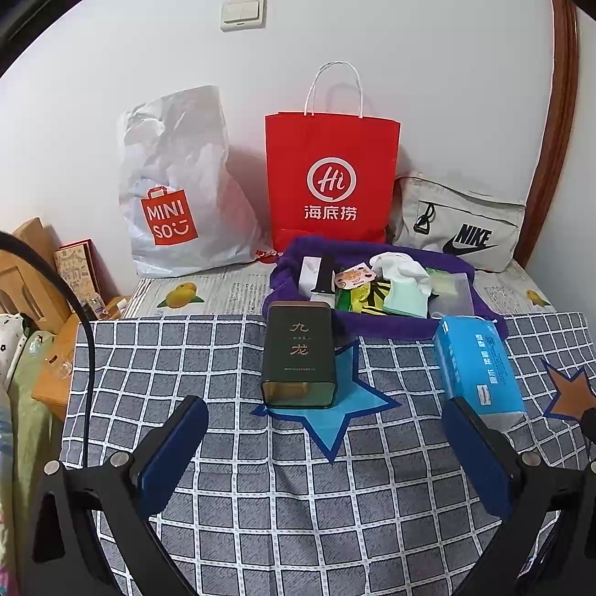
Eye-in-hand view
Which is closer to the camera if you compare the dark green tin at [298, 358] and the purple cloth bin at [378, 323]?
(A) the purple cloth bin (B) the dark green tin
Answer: (B) the dark green tin
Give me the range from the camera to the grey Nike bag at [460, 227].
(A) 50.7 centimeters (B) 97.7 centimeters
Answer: (A) 50.7 centimeters
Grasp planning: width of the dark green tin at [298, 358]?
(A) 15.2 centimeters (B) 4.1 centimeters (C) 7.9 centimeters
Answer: (C) 7.9 centimeters
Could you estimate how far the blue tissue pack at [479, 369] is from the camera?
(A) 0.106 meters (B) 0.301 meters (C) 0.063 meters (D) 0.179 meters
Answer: (B) 0.301 meters
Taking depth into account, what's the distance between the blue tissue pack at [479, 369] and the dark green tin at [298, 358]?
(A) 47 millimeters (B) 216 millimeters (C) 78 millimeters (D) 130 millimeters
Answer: (B) 216 millimeters
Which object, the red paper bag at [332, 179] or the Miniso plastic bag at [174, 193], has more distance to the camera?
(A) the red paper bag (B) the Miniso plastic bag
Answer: (A) the red paper bag
